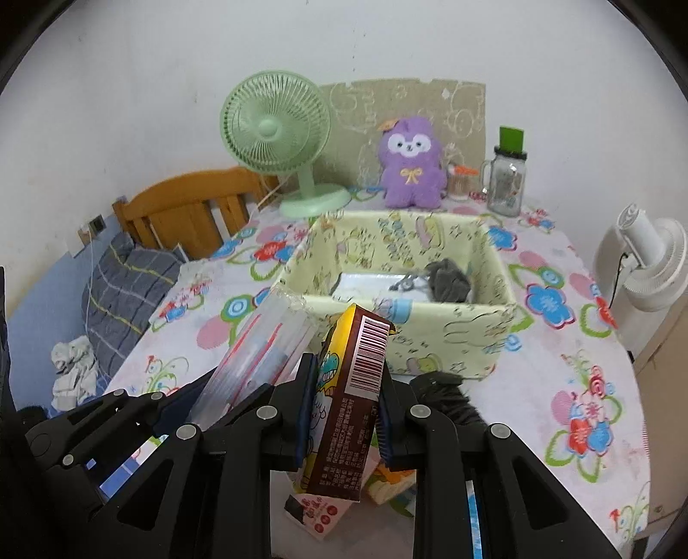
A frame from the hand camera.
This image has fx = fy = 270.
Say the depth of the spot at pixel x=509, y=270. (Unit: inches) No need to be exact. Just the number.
13

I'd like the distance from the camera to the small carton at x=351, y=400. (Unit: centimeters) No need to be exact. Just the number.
8

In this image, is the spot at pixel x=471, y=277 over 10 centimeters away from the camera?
yes

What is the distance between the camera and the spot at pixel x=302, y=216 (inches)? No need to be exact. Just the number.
22

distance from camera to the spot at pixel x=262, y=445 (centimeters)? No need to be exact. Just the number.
7

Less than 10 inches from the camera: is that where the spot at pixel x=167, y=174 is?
no

